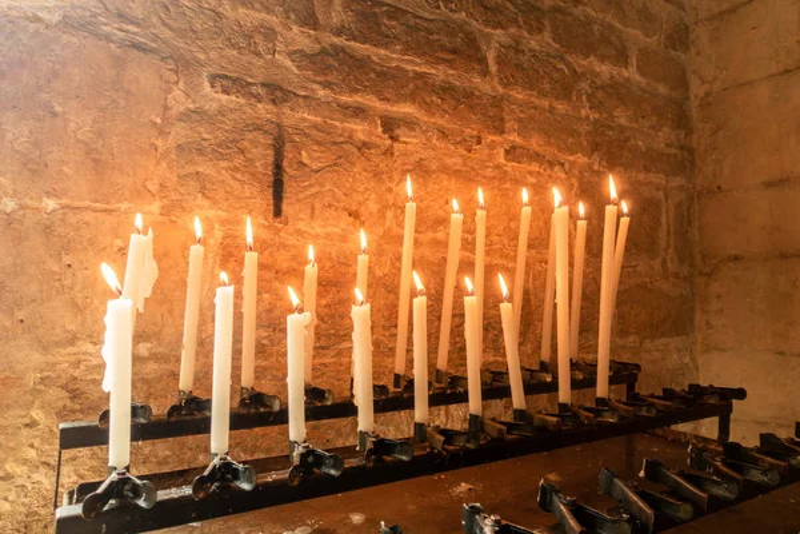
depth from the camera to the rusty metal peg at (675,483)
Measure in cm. Roughly 67.4 centimeters from the viewpoint.
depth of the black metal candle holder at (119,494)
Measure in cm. Roughly 55.1 centimeters from the viewpoint.
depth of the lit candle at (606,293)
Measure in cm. Roughly 83.7 centimeters from the viewpoint.
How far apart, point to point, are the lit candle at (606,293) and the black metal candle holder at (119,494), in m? Straight line: 0.534 meters.
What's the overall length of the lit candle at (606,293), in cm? 24.0 centimeters end to end.
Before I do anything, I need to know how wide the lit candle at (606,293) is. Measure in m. I'd put it at 0.012 meters.
